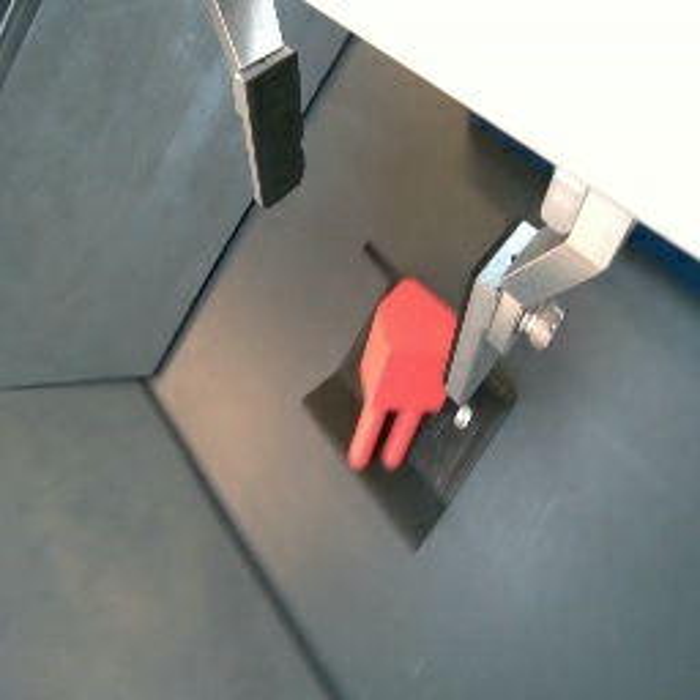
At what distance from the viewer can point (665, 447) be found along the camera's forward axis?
275mm

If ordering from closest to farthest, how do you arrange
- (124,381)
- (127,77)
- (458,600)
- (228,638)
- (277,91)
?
(277,91) → (458,600) → (228,638) → (127,77) → (124,381)

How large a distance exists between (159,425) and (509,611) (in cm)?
33.5

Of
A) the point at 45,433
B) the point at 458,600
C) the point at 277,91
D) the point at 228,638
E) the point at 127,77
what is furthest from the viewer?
the point at 45,433

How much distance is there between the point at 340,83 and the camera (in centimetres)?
39.6

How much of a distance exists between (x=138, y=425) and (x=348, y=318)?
226 mm

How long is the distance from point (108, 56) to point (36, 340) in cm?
21.1

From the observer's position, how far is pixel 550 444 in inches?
11.83

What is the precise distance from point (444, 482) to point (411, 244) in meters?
0.146

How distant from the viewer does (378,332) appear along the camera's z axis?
25.2cm

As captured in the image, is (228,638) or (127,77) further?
(127,77)

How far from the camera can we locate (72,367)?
423mm

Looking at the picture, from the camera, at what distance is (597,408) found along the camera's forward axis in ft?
0.958

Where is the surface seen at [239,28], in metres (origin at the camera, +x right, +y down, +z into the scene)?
(-0.032, -0.075, 0.131)

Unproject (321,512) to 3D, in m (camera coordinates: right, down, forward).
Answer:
(-0.018, 0.103, 0.359)

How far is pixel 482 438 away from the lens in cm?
31.2

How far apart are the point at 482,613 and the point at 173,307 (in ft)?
1.122

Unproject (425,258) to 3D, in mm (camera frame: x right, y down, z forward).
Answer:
(68, -56, 349)

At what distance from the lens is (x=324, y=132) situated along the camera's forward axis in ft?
1.302

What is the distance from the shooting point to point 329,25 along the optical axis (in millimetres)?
386

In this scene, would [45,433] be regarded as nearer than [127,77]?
No

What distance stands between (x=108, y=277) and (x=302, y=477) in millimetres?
235

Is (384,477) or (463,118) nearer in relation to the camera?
(384,477)
